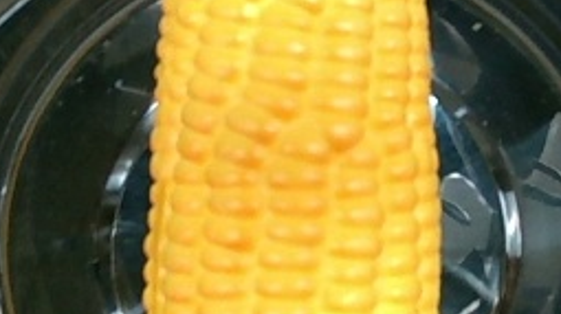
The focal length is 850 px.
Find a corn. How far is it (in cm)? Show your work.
Position in the image: (295, 192)
Edges: (152, 140), (434, 140)
Span in pixels = 434 − 152 = 282 px
Actual span ≈ 4.1 cm
Depth = focal length × actual span ÷ span in pixels = 850 × 4.1 ÷ 282 = 12.4 cm
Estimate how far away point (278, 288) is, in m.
0.115
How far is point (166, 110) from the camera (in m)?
0.123
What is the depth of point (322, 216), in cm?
11.6
